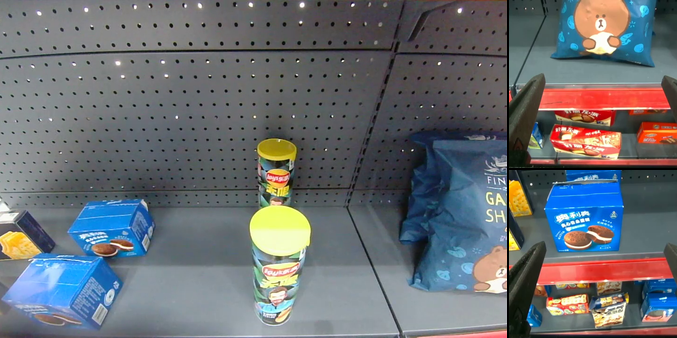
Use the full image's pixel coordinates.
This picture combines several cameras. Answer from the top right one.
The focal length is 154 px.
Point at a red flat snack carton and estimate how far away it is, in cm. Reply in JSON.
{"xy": [584, 136], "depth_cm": 54.5}
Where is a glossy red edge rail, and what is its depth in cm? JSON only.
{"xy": [599, 97], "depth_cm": 28.7}
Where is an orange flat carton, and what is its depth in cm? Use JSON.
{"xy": [657, 133], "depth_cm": 60.5}
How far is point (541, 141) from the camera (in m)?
0.62
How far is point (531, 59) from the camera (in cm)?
33.0
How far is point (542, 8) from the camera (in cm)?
45.9
